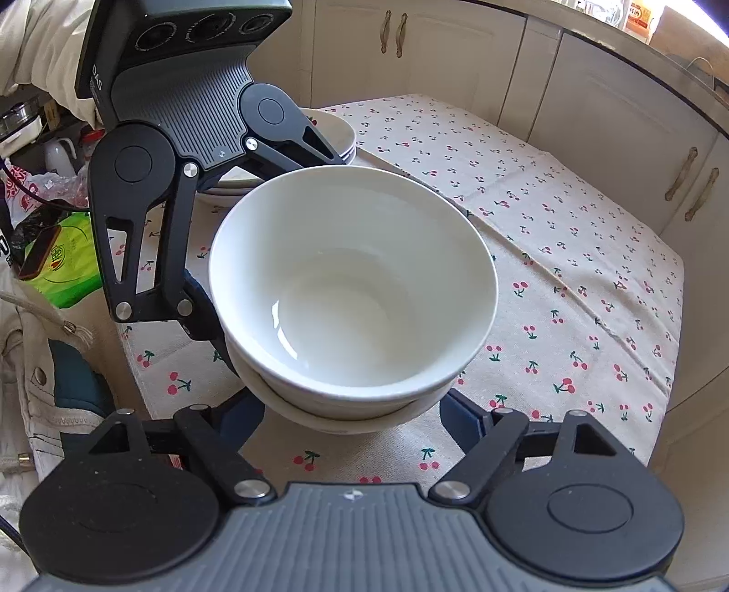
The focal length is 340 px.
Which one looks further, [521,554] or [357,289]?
[357,289]

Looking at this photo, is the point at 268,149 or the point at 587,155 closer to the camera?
the point at 268,149

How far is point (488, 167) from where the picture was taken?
1.219ft

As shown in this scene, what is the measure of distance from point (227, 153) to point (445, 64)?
822 millimetres

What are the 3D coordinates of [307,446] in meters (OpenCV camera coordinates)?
(-0.023, 0.069, 0.163)

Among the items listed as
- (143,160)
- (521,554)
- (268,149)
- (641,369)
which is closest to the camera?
(521,554)

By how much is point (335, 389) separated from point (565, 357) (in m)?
0.196

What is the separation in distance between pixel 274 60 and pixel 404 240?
1.468m

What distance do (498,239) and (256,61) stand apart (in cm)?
156.0

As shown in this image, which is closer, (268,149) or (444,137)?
(268,149)

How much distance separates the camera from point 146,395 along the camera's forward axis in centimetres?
16.8

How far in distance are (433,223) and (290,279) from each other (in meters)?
0.067

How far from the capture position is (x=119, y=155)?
0.107 meters

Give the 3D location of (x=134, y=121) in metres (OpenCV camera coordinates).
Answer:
(-0.097, -0.085, 0.110)

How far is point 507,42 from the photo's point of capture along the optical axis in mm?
519

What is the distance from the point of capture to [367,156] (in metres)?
0.350

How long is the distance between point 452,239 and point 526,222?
0.229 metres

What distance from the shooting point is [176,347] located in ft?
0.622

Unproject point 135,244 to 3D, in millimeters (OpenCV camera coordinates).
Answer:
(-88, -28, 116)

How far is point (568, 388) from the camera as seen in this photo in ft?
0.629

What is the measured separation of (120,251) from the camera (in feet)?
0.789

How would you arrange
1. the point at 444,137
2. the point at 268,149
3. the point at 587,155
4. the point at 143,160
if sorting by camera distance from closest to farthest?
1. the point at 143,160
2. the point at 268,149
3. the point at 444,137
4. the point at 587,155

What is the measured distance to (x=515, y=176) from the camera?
0.365 m
